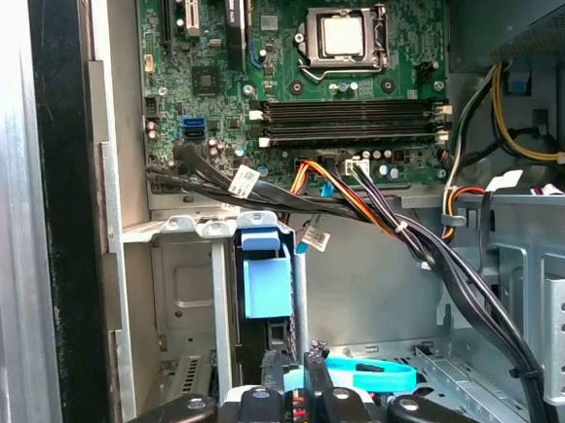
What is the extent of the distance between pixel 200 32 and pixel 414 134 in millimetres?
184

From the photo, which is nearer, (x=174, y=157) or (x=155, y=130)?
(x=174, y=157)

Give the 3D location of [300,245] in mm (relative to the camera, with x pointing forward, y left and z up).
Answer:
(275, -13, -24)

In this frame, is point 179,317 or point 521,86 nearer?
point 179,317

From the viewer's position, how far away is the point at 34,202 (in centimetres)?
14.3

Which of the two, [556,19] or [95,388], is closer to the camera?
[95,388]

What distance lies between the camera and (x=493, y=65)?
0.318 metres

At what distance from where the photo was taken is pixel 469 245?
285 millimetres

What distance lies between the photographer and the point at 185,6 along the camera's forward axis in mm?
285

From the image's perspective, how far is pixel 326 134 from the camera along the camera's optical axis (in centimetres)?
30.2

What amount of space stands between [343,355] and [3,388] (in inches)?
11.38

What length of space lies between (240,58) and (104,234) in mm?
158

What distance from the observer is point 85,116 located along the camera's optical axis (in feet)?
0.470

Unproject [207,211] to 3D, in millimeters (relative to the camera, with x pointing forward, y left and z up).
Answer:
(315, 61, 0)

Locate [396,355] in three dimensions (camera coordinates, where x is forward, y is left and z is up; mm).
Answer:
(337, -100, -126)

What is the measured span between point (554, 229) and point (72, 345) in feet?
0.823

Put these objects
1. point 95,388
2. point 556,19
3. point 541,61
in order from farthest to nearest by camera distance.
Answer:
point 541,61
point 556,19
point 95,388

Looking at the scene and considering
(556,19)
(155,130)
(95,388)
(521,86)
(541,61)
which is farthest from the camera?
(521,86)

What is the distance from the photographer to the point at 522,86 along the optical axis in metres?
0.342

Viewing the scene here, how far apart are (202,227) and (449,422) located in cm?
11.4

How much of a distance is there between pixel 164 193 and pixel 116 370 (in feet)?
0.582

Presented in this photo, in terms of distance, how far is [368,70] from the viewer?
12.36 inches

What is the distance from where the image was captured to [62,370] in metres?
0.145
